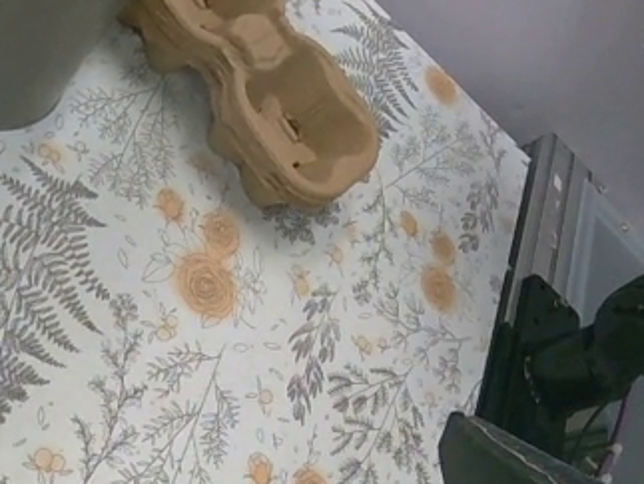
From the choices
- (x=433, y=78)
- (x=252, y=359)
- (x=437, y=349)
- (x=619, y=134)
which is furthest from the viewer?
(x=619, y=134)

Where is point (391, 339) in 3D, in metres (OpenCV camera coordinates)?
(0.049, 0.071, 0.570)

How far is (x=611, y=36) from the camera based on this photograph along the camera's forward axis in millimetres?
764

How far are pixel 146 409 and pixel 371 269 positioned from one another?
0.23m

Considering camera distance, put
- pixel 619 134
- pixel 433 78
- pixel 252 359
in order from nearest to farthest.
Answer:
1. pixel 252 359
2. pixel 433 78
3. pixel 619 134

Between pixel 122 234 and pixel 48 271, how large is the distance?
0.06m

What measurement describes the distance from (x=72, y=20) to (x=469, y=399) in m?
0.40

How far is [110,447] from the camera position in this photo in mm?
393

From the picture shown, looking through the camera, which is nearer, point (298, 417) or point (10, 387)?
point (10, 387)

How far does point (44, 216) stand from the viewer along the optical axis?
42.5 cm

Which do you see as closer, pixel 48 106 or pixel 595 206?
pixel 48 106

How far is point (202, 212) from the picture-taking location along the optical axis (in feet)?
1.65

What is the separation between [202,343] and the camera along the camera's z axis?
0.46 meters

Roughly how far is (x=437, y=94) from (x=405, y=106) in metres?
0.05

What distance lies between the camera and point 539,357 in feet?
2.11

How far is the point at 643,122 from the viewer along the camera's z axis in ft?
2.67

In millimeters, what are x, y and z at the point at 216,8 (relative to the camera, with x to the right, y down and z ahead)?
(-73, -157, 546)

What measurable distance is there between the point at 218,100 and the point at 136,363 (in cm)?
16.9

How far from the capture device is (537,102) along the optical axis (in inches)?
32.54

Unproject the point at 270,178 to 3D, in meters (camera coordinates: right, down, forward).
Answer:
(-0.033, -0.038, 0.486)

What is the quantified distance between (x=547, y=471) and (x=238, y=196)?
0.43m

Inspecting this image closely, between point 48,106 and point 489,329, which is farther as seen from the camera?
point 489,329

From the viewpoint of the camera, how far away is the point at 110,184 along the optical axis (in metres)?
0.46
